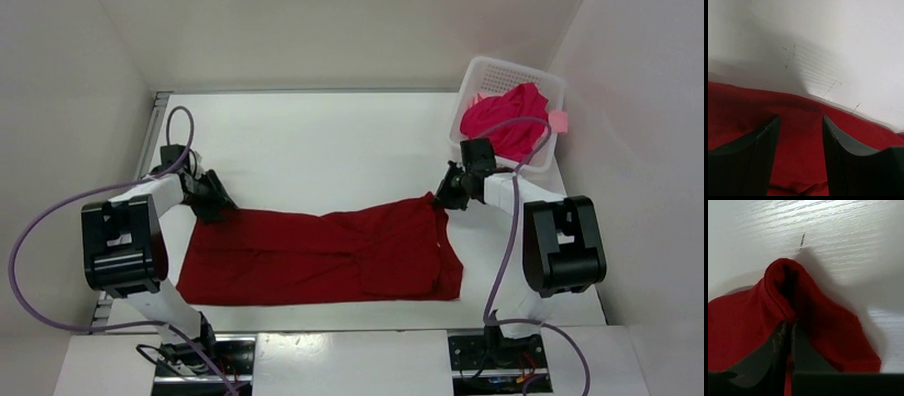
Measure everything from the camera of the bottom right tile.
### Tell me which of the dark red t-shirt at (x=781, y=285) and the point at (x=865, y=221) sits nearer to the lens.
the point at (x=865, y=221)

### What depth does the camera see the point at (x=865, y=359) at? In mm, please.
about 158 mm

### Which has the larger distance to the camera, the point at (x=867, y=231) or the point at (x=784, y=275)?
the point at (x=784, y=275)

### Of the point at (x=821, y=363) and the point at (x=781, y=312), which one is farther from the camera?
the point at (x=781, y=312)

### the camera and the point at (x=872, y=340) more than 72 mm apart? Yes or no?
yes

